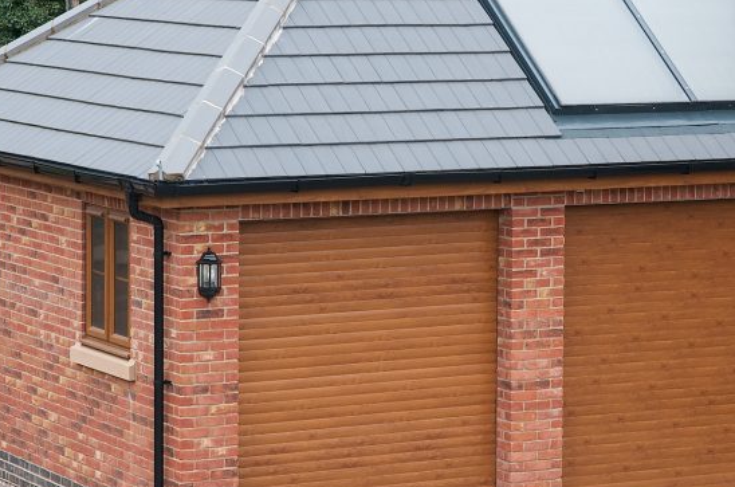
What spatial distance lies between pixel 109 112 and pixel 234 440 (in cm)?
260

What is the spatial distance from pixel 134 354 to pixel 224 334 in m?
0.79

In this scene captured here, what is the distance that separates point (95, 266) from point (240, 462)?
1.92 m

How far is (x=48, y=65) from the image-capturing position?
16.5 m

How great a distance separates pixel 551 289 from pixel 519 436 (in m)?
1.11

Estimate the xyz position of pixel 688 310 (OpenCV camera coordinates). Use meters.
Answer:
(2.48, 0.52, 15.68)

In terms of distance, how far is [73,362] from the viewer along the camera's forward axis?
15274 mm

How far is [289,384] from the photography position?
47.2 ft

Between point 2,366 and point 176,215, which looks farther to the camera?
point 2,366

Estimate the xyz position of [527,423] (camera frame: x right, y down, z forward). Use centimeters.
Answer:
(118, 132, 1502)

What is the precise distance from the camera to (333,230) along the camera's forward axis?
47.2ft

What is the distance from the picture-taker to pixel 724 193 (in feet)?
50.9

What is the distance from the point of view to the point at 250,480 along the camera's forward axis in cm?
1434

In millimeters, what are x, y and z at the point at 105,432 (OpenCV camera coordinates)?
(-1901, 1372, 14961)

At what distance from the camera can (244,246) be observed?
46.4 feet

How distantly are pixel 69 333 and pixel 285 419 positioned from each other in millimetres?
1989

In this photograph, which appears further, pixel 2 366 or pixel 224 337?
pixel 2 366

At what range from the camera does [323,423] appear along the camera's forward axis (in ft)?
47.6

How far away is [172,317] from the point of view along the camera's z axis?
13.9 m

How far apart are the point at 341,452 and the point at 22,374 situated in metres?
3.05
